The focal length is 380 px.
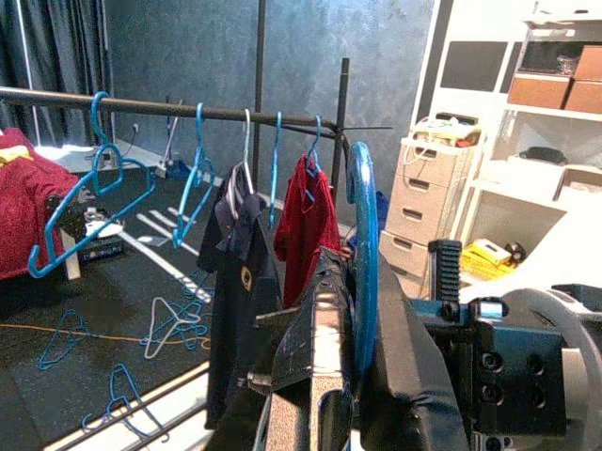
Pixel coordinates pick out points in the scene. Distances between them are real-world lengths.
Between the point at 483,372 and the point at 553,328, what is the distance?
0.108ft

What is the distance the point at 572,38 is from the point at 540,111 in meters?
0.308

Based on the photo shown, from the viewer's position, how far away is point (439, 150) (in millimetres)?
1468

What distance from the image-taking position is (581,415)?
0.118 m

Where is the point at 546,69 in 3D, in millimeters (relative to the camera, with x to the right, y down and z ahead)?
(922, -587, 1437)

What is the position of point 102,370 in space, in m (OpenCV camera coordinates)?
(-0.566, 0.414, 1.081)

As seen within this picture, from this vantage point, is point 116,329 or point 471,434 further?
point 116,329

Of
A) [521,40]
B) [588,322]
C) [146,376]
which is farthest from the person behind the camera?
[521,40]

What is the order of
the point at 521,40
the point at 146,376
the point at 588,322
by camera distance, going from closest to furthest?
the point at 588,322, the point at 146,376, the point at 521,40

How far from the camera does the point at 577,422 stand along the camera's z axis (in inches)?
4.68

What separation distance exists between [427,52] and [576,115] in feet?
2.319

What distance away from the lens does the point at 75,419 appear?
0.953 m

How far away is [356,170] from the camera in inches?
2.82

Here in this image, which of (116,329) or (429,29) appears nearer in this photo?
(116,329)

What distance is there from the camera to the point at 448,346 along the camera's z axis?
140 mm

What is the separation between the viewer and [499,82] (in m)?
1.562

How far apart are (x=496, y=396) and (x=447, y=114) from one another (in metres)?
1.788

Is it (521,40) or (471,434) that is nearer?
(471,434)

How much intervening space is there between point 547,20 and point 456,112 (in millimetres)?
452

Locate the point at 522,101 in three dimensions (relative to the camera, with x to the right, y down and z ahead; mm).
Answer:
(797, -449, 1374)

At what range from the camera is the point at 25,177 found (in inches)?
49.60

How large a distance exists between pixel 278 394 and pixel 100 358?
4.141ft

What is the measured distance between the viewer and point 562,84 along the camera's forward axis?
1285 mm
